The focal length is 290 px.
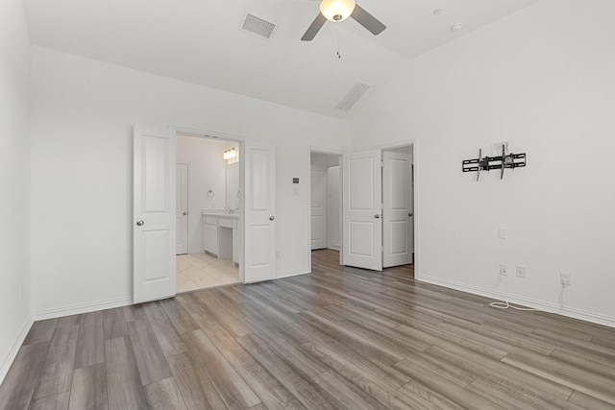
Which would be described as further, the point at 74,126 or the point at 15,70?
the point at 74,126

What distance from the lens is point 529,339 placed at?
2.56 meters

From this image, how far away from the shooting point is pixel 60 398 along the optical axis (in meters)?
1.80

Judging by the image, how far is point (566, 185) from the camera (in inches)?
124

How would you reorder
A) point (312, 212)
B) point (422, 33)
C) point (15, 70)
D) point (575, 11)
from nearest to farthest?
point (15, 70) < point (575, 11) < point (422, 33) < point (312, 212)

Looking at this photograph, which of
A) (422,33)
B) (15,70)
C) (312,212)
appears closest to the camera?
(15,70)

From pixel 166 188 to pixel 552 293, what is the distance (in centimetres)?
470

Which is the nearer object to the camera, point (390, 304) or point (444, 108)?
point (390, 304)

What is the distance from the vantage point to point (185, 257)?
21.1 feet

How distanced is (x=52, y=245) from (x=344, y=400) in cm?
337

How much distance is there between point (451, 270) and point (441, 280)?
23 cm

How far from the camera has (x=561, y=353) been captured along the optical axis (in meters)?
2.31

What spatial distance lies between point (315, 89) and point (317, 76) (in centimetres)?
29

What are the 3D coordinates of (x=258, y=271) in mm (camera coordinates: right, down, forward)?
(-766, 1026, 4508)

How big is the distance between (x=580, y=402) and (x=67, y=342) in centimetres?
382

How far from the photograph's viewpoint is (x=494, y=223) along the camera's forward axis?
3736 mm

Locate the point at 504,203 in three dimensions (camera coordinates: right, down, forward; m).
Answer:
(2.46, -0.02, 3.63)

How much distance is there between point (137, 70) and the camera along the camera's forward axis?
12.0 feet

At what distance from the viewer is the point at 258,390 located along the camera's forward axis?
186 centimetres

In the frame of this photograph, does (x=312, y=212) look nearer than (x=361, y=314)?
No

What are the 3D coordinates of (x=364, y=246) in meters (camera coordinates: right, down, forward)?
(1.05, 0.76, 5.33)

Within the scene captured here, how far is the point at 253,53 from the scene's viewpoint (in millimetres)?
3766

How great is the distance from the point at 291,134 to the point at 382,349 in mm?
3706
